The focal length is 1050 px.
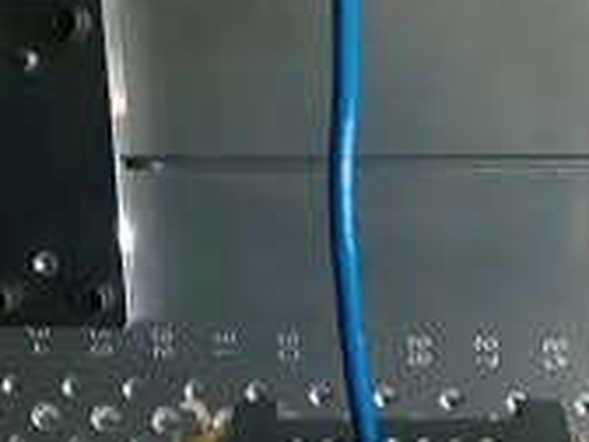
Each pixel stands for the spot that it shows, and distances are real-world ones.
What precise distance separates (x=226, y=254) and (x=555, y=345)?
0.333 feet

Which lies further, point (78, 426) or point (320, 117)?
point (78, 426)

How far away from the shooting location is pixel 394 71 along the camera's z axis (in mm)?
300

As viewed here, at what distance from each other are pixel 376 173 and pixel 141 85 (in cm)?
7.4

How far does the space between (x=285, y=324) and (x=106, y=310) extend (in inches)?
2.14

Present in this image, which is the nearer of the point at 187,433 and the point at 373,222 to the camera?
the point at 373,222

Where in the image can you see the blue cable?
[345, 138]

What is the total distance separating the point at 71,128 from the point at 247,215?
0.187 ft

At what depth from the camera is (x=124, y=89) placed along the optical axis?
31.9 centimetres

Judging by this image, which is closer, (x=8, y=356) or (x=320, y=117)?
(x=320, y=117)

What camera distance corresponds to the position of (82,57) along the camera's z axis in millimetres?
316

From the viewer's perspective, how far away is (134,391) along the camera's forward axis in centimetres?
33.5

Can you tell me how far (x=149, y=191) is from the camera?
322 millimetres

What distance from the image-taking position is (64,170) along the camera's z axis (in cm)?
32.3

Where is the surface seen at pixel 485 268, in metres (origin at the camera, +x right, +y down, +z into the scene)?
(0.055, 0.013, 0.301)

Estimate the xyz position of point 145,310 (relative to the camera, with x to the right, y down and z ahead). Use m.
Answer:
(-0.046, 0.028, 0.327)

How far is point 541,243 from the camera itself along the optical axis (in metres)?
0.296

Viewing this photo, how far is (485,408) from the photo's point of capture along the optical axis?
30.7 cm
